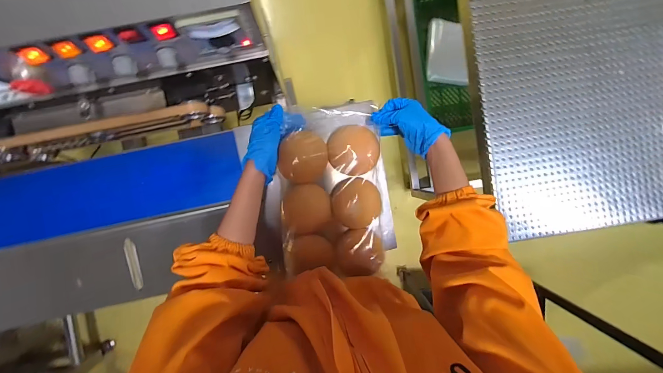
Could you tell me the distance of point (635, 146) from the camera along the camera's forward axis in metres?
0.567

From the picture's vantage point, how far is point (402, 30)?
48.84 inches

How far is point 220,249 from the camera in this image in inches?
15.93

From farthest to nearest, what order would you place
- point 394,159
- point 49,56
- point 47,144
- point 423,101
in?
point 394,159
point 423,101
point 47,144
point 49,56

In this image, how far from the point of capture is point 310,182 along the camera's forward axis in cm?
57.3

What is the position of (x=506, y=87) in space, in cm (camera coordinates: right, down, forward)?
(32.7, -18.5, 55.0)

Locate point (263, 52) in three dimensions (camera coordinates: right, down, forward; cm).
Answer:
(-10.8, -21.3, 46.9)

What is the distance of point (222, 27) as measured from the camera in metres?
0.362

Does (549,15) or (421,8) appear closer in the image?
(549,15)

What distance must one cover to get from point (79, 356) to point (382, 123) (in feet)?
4.719

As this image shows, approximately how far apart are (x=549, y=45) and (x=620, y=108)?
0.187 m

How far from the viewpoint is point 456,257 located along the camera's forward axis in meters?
0.422

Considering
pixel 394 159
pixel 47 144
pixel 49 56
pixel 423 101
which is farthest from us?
pixel 394 159

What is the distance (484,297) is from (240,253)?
0.320 m

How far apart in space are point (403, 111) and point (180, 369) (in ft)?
1.537

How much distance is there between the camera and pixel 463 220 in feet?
1.395

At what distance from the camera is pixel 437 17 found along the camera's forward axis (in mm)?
1320

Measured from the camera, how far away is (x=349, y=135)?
0.568 metres

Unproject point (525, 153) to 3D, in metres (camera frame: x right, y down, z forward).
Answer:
(0.367, -0.062, 0.558)

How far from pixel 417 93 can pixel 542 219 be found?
0.804 metres

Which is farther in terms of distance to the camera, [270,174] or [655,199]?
[655,199]

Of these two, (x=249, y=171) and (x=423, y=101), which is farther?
(x=423, y=101)

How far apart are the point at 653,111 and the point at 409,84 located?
0.782m
